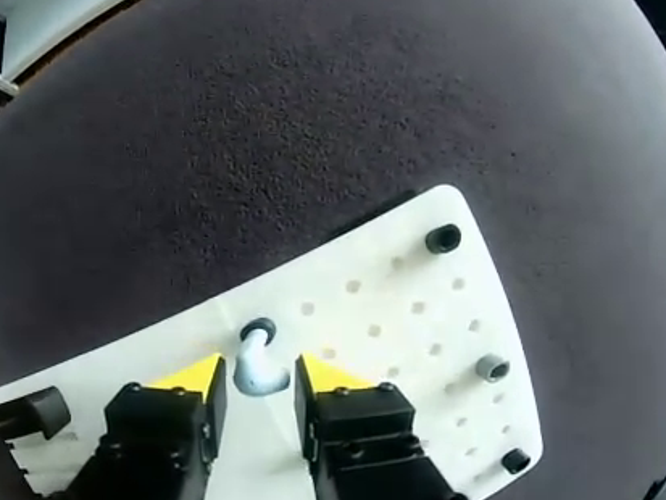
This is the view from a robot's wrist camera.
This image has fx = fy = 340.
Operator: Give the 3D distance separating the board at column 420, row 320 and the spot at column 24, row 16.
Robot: 175.7 centimeters
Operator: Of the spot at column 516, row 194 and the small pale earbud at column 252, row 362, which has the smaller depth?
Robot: the small pale earbud at column 252, row 362
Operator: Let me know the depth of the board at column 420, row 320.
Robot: 13.5 centimeters
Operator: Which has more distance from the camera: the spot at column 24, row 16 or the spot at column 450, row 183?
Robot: the spot at column 24, row 16
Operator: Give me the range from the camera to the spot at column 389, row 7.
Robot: 15.2 centimeters
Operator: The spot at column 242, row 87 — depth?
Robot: 14.5 centimeters
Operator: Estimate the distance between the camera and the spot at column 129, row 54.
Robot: 14.3 centimeters
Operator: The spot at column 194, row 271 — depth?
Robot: 13.8 centimeters
